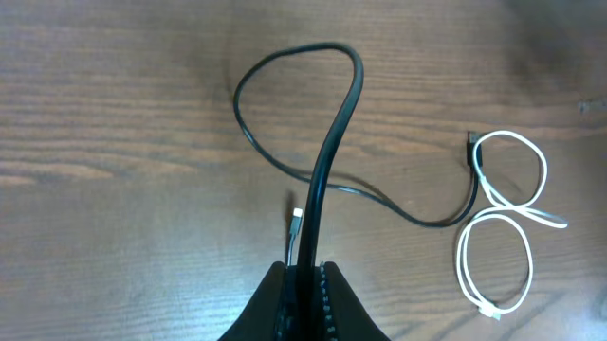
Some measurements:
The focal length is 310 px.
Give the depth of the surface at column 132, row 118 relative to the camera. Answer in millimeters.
284 millimeters
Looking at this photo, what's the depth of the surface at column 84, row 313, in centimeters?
26.1 centimeters
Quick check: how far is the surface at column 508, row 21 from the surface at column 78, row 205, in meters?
0.521 meters
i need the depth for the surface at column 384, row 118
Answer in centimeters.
33.7 centimeters
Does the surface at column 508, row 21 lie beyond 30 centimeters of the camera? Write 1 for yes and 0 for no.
1
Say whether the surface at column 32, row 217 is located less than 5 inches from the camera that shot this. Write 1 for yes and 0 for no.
0
